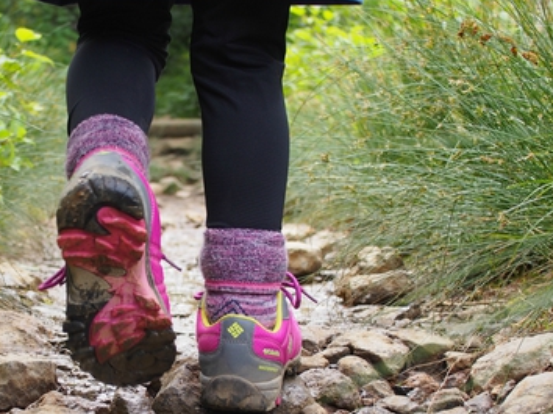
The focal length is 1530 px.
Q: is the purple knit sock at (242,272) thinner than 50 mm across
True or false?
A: False.
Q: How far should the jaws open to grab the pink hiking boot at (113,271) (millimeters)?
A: About 92 mm.
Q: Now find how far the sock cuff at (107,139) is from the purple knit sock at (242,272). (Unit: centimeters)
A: About 16.0 cm.
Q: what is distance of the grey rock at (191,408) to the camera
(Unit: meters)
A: About 1.343 m.
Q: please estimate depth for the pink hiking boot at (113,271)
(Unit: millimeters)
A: About 1235 mm.
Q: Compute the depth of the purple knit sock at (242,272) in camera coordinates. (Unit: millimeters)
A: About 1292 mm.
